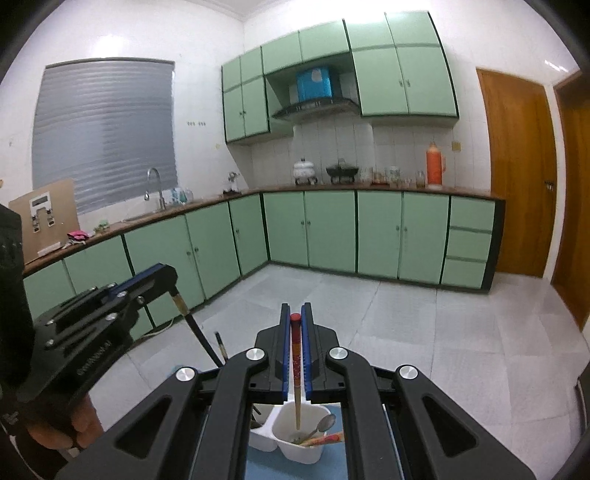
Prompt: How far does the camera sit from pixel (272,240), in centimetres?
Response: 228.5 centimetres.

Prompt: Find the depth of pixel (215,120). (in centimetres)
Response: 211.8 centimetres.

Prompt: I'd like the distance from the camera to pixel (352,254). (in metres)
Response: 1.877 metres.

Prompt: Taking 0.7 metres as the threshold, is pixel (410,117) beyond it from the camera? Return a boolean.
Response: True

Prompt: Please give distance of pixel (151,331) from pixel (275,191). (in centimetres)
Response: 160.0 centimetres.

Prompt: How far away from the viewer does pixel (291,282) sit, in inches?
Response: 78.0 inches.

